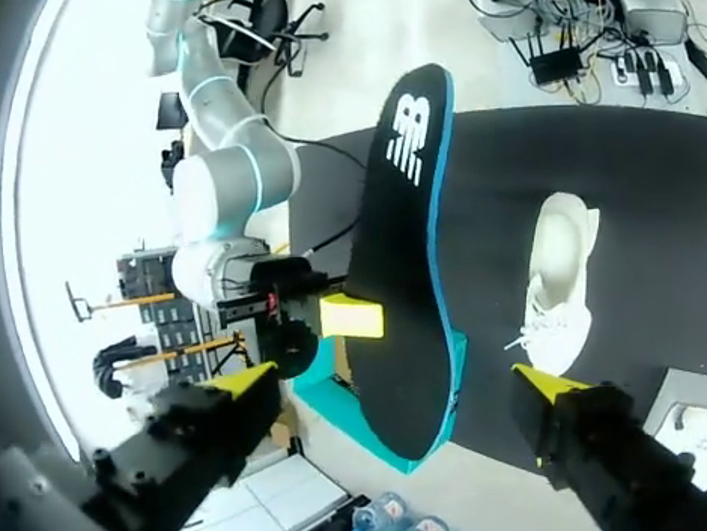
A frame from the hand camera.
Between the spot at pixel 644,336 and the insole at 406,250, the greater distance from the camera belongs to the spot at pixel 644,336.
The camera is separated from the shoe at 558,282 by 34.7 cm.
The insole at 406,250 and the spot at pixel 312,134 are 217.0 cm apart.
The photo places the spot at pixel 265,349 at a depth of 25.4 cm.
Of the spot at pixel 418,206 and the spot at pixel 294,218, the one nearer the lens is the spot at pixel 418,206.
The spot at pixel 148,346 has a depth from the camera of 221.7 cm.
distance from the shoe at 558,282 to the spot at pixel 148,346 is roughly 283.2 cm
